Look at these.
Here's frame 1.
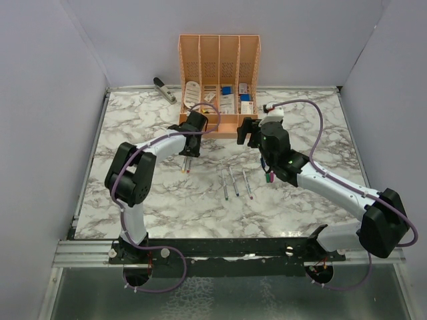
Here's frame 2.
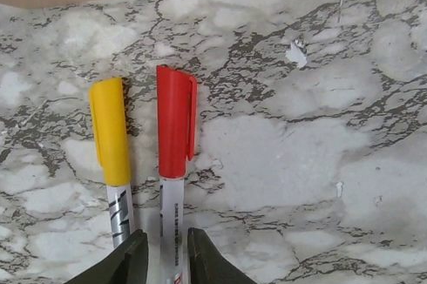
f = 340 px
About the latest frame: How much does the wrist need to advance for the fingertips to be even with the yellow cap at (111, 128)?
0.8 inches
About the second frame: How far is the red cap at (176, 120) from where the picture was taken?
5.0 inches
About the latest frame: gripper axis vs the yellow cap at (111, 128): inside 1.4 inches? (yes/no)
No
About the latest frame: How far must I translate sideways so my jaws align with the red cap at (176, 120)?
0.2 inches to the right
